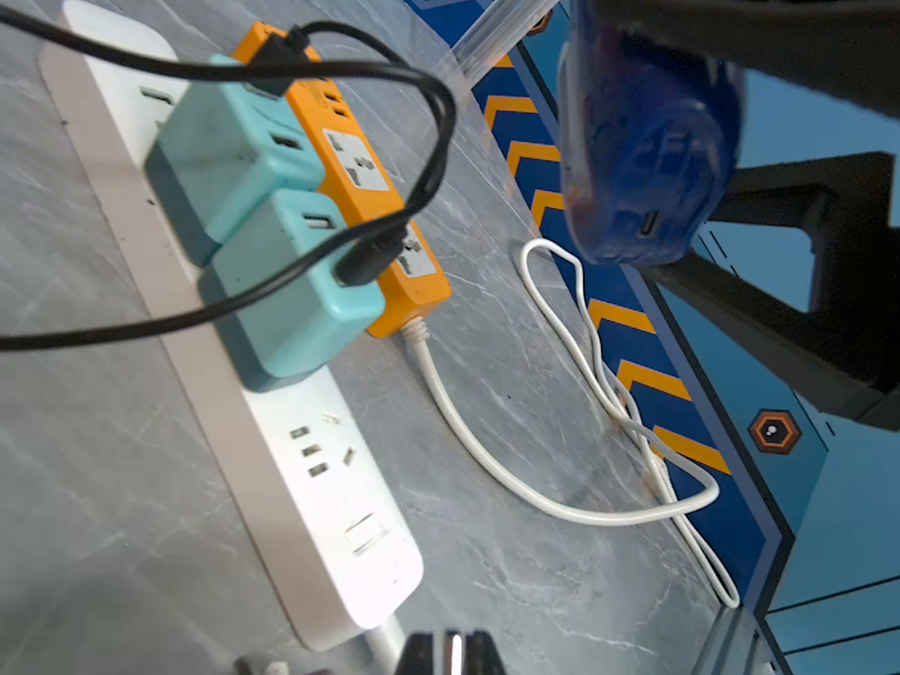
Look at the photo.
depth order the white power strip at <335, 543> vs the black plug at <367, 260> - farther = white power strip
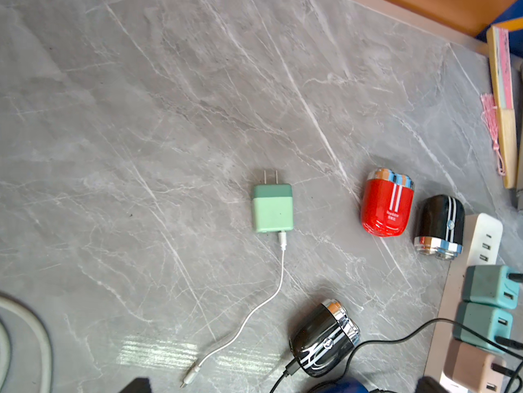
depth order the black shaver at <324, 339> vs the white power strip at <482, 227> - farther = white power strip
